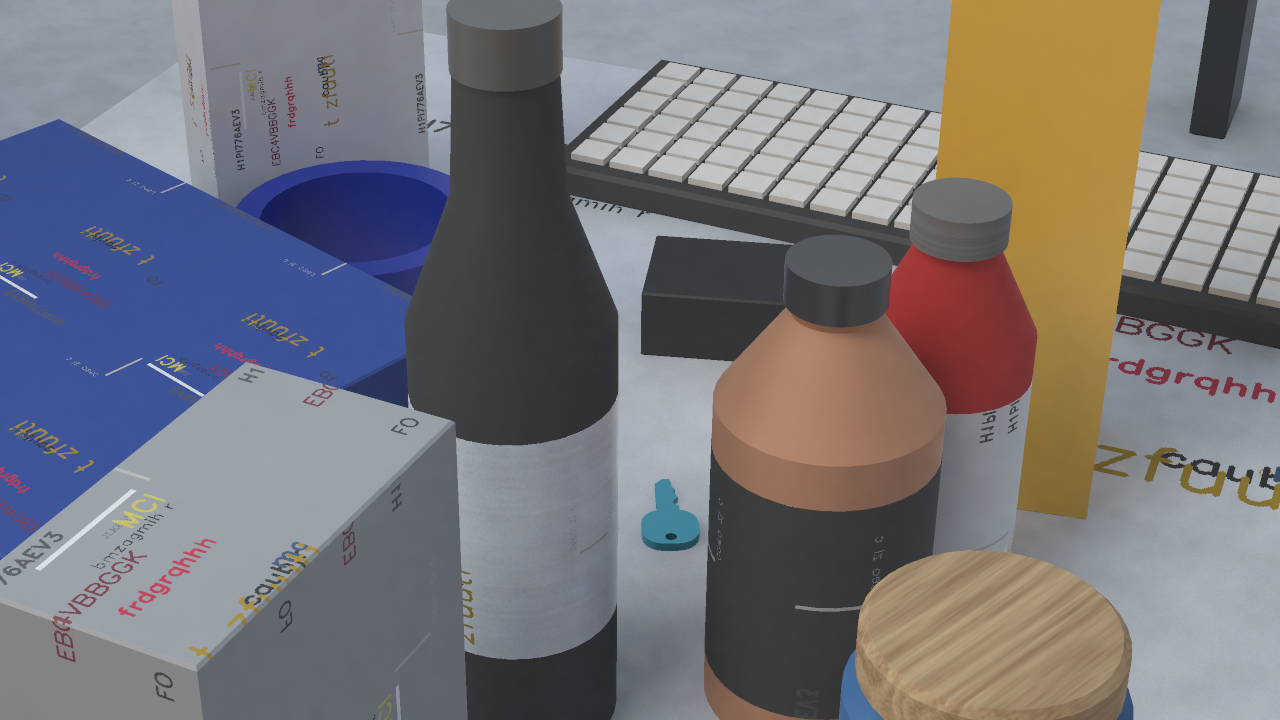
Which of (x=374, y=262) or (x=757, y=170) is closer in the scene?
(x=374, y=262)

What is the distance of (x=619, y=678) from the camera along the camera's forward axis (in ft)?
2.261

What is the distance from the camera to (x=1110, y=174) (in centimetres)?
69.6

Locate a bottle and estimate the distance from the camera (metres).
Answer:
(814,484), 0.607 metres

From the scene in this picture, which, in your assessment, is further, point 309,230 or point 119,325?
point 309,230

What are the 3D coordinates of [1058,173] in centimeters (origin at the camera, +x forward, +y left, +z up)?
(70.0, -13.5, 6.0)

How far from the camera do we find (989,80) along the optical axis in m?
0.690

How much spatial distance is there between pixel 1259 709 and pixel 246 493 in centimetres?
34.7

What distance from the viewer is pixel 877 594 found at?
19.20 inches

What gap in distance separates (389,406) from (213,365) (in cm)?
18.4

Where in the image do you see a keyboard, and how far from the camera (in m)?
(874, 170), 0.960 m

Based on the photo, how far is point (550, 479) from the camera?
1.980ft

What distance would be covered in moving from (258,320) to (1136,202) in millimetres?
408

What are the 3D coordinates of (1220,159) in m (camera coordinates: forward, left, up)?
(2.869, -0.767, 0.265)

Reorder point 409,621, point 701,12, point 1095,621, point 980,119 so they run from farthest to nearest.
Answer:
point 701,12
point 980,119
point 409,621
point 1095,621

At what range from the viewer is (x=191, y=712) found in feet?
1.477

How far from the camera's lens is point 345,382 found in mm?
687

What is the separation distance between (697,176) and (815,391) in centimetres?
36.1

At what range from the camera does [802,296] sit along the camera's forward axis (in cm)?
60.1
